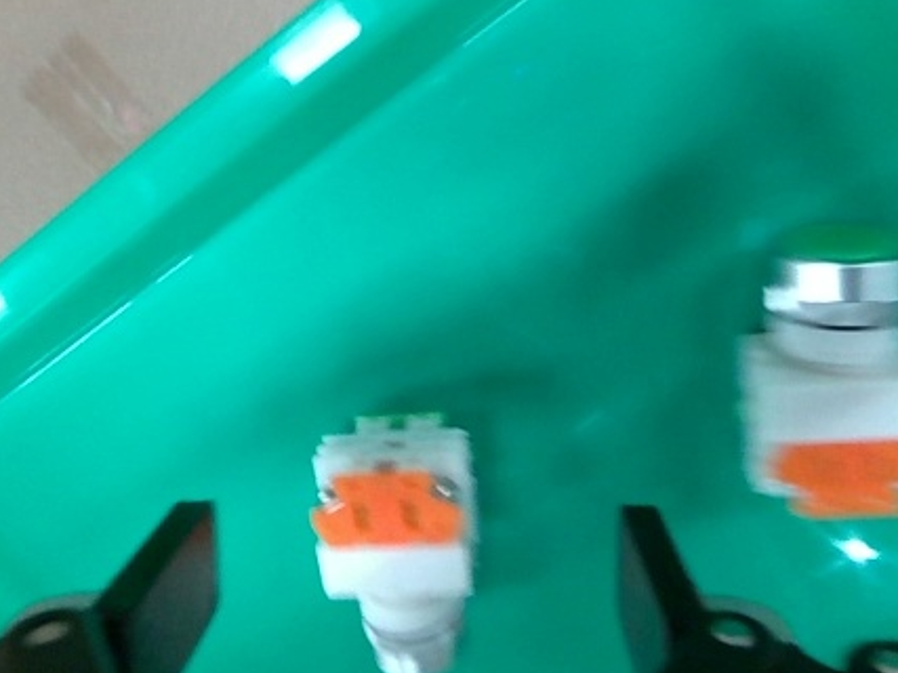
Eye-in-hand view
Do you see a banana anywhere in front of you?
No, there's no banana in view.
Given the gripper's current pointing direction, how far ahead of the fingertips is the white-bodied green button located at 396,520?
~23 millimeters
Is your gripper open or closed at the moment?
It's open.
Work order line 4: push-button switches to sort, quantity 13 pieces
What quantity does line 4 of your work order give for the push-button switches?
13 pieces
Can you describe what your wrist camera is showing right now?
I'm looking down at a glossy green surface with a raised rim, and a tan surface lies beyond it at the upper left. Two white parts with orange sections rest on the green surface, and the one at the right edge has a silver collar and a green cap. My dark gripper fingers show at the bottom of the view.
